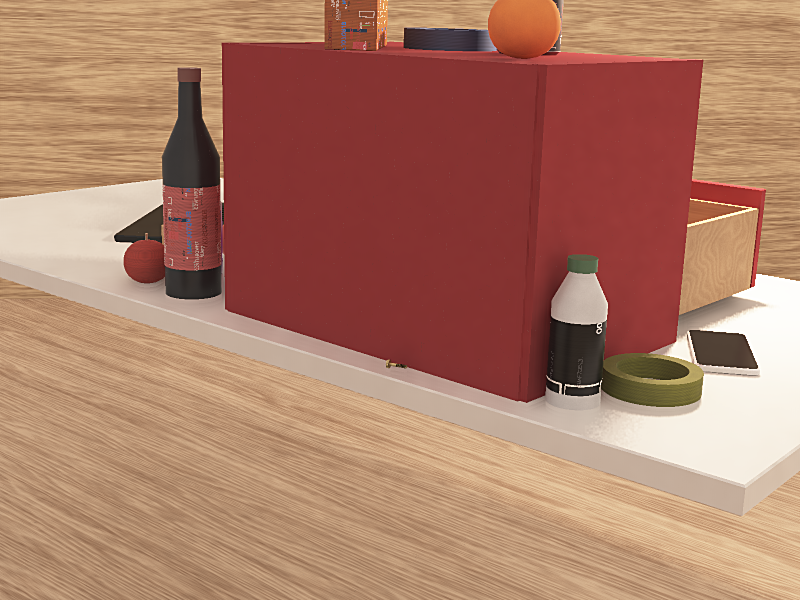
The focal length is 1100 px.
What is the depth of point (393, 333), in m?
1.23
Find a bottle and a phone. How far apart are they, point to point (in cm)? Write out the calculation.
Bottle: at (577, 338), depth ≈ 108.9 cm
Phone: at (722, 352), depth ≈ 128.4 cm
Gap across the image ≈ 20.1 cm
Depth gap = 128.4 - 108.9 = 19.5 cm
Straight-line distance = √(gap across the image² + depth gap²) = √(20.1² + 19.5²) = 28.0 cm
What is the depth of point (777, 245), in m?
4.29
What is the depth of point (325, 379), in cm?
125.3
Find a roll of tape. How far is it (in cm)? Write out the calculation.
Location: (651, 388)
Edge pixels: (603, 375), (702, 385)
Span in the image = √((702 - 603)² + (385 - 375)²) = 100 px
Physical span ≈ 10.1 cm
Depth = focal length · physical span / span in the image = 1100 · 10.1 / 100 = 111.1 cm
